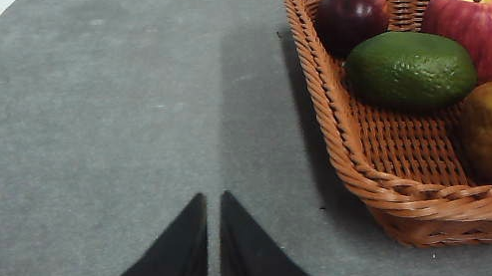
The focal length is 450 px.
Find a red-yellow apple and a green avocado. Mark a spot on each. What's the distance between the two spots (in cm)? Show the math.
Red-yellow apple: pixel (482, 17), depth ≈ 31.5 cm
Green avocado: pixel (400, 71), depth ≈ 29.6 cm
Gap in the image plane ≈ 7.4 cm
Depth gap = 31.5 − 29.6 = 1.9 cm
Total distance = √(gap in the image plane² + depth gap²) = √(7.4² + 1.9²) = 7.6 cm
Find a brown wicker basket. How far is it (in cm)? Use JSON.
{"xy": [396, 158], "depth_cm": 28.4}
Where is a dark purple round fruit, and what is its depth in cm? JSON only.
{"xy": [353, 9], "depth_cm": 36.7}
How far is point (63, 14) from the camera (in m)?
0.570
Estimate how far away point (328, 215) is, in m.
0.265
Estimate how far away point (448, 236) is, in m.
0.229
